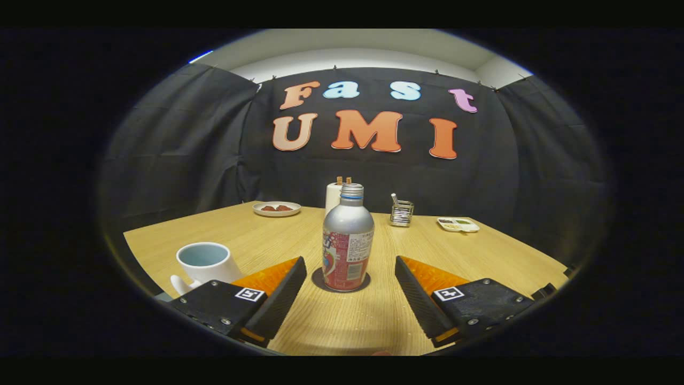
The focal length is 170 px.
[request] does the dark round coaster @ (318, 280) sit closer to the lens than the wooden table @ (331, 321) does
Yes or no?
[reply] No.
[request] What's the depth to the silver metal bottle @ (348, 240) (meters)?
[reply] 0.219 m.
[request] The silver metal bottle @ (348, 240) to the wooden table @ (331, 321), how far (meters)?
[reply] 0.131 m.
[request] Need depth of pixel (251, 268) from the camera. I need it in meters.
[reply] 0.261 m.
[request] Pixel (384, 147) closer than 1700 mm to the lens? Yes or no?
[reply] Yes.
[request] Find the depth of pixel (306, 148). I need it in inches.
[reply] 35.5 in.
